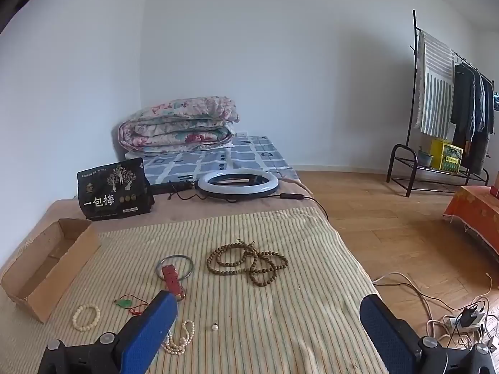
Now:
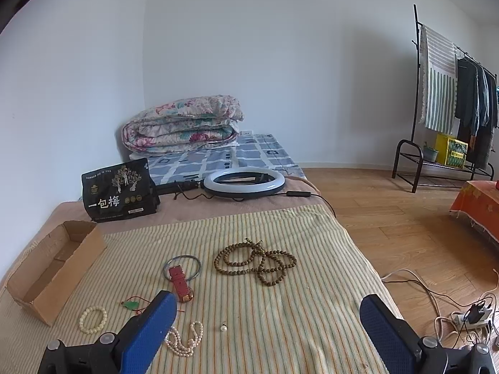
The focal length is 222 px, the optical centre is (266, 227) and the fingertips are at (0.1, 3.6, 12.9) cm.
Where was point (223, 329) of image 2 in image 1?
[214, 328]
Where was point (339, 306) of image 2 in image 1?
[329, 308]
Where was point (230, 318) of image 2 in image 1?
[221, 317]
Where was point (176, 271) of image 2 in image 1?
[168, 270]
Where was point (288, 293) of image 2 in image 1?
[279, 294]
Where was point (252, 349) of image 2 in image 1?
[243, 349]
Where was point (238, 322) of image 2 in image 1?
[229, 321]
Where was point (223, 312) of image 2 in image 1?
[214, 312]
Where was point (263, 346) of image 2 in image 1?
[254, 346]
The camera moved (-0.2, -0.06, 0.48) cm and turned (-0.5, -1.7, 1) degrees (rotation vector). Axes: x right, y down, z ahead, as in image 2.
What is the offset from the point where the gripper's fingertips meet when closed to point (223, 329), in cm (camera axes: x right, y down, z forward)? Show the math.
In image 1: (214, 328)
Lens distortion: too large to triangulate
Estimated depth ≈ 27.4 cm
Right of the camera ≈ -5.8 cm
Down from the camera ≈ 13.7 cm
Offset = (right, down, depth) − fingertips = (-5.8, 13.7, 27.4) − (0.1, 3.6, 12.9) = (-5.9, 10.1, 14.5) cm
Between the fingers? no
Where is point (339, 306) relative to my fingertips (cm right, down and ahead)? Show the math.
In image 1: (329, 308)
Lens distortion: small
Without the rotation = (329, 308) rotated by (0.5, 1.7, -1) degrees = (337, 305)
Disparity in x = 337 − 339 = -2 px, too small to triangulate
Estimated depth ≈ 30.6 cm
Right of the camera ≈ 10.9 cm
Down from the camera ≈ 11.9 cm
Offset = (right, down, depth) − fingertips = (10.9, 11.9, 30.6) − (0.1, 3.6, 12.9) = (10.8, 8.3, 17.7) cm
Between the fingers? no
